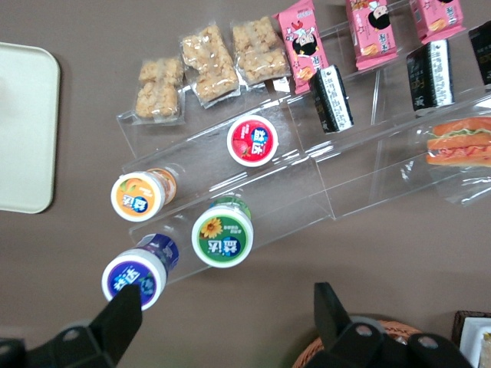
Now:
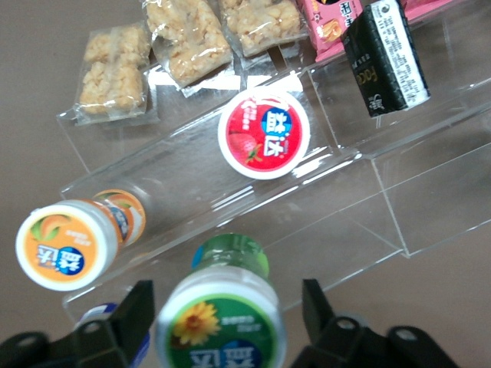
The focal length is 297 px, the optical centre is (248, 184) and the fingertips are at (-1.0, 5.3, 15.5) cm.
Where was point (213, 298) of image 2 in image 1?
[220, 216]
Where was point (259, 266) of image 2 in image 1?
[244, 211]
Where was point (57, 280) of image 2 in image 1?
[132, 215]
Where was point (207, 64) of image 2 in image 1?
[222, 90]
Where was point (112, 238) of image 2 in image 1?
[163, 194]
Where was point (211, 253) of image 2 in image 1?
[219, 204]
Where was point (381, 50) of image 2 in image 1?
[325, 96]
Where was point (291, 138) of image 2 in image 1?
[267, 145]
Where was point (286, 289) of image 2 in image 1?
[260, 234]
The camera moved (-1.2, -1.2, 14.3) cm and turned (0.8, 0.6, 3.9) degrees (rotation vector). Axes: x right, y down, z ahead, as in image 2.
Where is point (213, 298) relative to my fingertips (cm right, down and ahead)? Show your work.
Match in image 1: (220, 216)
Lens distortion: small
Corrected for the turn = (220, 216) rotated by (-0.8, -0.6, -3.9) degrees = (219, 222)
Parallax in y = 222 - 298 = -76 px
Pixels from centre = 222 - 184 = 38 px
Depth = (focal length * move down - pixels from centre * move ahead) / parallax = (297 * (-1.2) - 38 * 14.3) / (-76) = (-356.4 - 543.4) / (-76) = -899.8 / (-76) = 11.8 cm
Right of the camera = (x - centre x) * depth / focal length = (213 - 248) * 11.8 / 297 = -1.4 cm
Down from the camera = (y - centre y) * depth / focal length = (298 - 184) * 11.8 / 297 = 4.5 cm
From the fingertips = (right, down, depth) - fingertips = (-1.4, 4.5, 11.8) - (-1.0, 5.3, 15.5) = (-0.4, -0.8, -3.7) cm
Between the fingers? maybe
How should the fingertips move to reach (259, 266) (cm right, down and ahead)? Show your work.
Match in image 1: (244, 211)
Lens distortion: small
Corrected for the turn = (244, 211) rotated by (-0.8, -0.6, -3.9) degrees = (243, 216)
Parallax in y = 216 - 266 = -50 px
Pixels from centre = 216 - 184 = 32 px
Depth = (focal length * move down - pixels from centre * move ahead) / parallax = (297 * (-1.2) - 32 * 14.3) / (-50) = (-356.4 - 457.6) / (-50) = -814 / (-50) = 16.3 cm
Right of the camera = (x - centre x) * depth / focal length = (259 - 248) * 16.3 / 297 = 0.6 cm
Down from the camera = (y - centre y) * depth / focal length = (266 - 184) * 16.3 / 297 = 4.5 cm
From the fingertips = (right, down, depth) - fingertips = (0.6, 4.5, 16.3) - (-1.0, 5.3, 15.5) = (1.6, -0.8, 0.8) cm
Between the fingers? maybe
